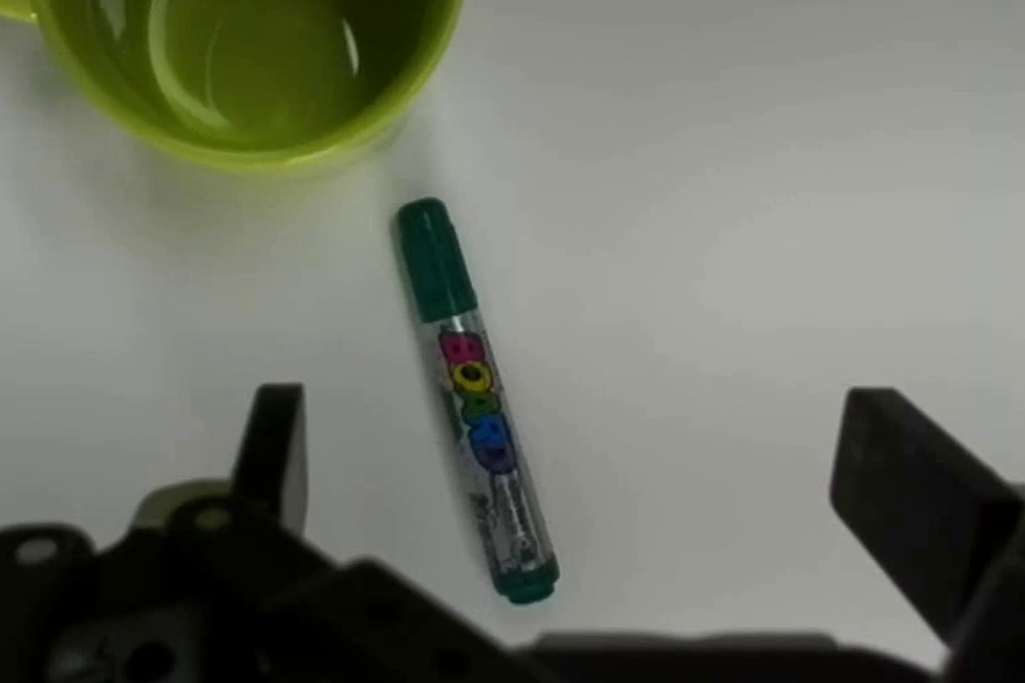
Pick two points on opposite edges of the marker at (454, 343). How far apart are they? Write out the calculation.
Physical size: about 12.0 cm
Edge pixels: (411, 201), (533, 602)
Size in the image = sqrt((533 - 411)^2 + (602 - 201)^2) = 419 px
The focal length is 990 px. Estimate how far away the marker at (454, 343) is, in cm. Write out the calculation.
Depth = focal length * physical size / size in the image = 990 * 12.0 / 419 = 28.4 cm
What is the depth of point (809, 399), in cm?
29.7
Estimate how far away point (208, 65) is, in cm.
27.4
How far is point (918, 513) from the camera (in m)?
0.136
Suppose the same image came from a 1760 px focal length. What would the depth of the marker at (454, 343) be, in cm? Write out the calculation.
Depth = focal length * physical size / size in the image = 1760 * 12.0 / 419 = 50.4 cm
